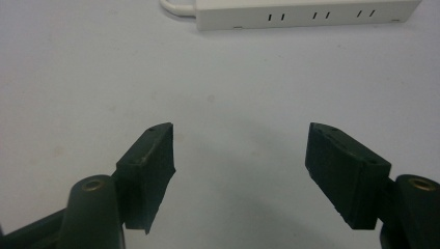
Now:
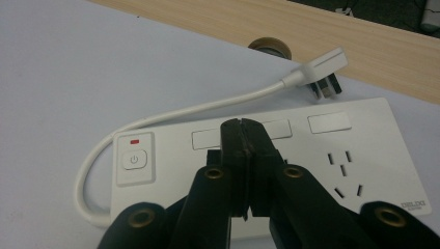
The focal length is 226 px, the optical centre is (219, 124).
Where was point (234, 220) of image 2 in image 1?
out of view
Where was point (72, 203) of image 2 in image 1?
[156, 9]
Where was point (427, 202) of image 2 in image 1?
out of view
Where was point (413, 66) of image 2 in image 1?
out of view
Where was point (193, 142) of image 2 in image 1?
out of view
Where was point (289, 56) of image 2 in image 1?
out of view
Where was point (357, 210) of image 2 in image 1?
out of view
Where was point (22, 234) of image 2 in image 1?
[118, 22]
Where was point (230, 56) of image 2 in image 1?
out of view
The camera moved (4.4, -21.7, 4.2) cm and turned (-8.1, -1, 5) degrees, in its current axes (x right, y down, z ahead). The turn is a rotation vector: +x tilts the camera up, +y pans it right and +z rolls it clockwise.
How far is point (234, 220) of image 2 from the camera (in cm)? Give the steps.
Same point in image 1: out of view, so can't triangulate
Depth ~ 14.8 cm
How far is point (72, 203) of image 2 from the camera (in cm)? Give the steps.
Same point in image 1: (156, 9)
Lens distortion: small
With the camera's turn undone = (156, 9) rotated by (8.1, 1, -5) degrees = (143, -27)
Shift in y = -27 - 203 = -230 px
Pixels from centre = -27 - 124 = -151 px
Depth = (focal length * move down - pixels from centre * move ahead) / shift = (226 * (-21.7) - (-151) * 4.2) / (-230) = (-4904.2 - (-634.2)) / (-230) = -4270 / (-230) = 18.6 cm
